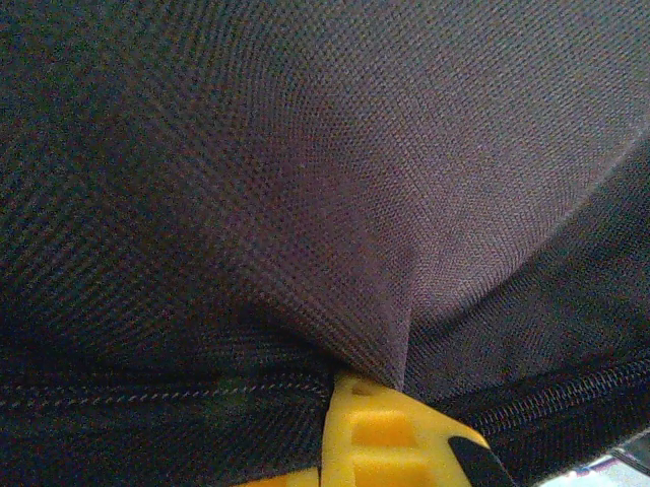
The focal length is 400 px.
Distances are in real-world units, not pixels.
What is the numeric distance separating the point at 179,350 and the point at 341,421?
0.109ft

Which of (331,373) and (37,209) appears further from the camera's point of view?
(331,373)

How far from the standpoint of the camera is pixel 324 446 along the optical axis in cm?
6.2

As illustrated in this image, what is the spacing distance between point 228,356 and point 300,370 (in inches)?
0.64

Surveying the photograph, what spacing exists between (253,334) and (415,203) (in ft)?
0.147

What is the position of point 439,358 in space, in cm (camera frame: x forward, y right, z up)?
(11.0, 3.3, -3.1)

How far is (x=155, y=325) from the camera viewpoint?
0.237ft

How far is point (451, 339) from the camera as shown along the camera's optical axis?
11.1 centimetres

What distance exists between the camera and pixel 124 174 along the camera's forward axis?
6.3cm

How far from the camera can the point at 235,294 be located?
0.241 ft

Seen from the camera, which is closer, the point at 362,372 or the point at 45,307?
the point at 45,307

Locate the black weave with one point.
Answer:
[305,152]

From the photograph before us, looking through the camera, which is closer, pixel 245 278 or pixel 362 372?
pixel 245 278

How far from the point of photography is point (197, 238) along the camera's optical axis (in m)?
0.068

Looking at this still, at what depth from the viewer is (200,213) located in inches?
2.61

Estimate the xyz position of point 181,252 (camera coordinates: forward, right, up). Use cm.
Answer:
(6.8, -2.3, -0.1)

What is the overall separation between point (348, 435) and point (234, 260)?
35 millimetres

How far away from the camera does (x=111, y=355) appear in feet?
0.236
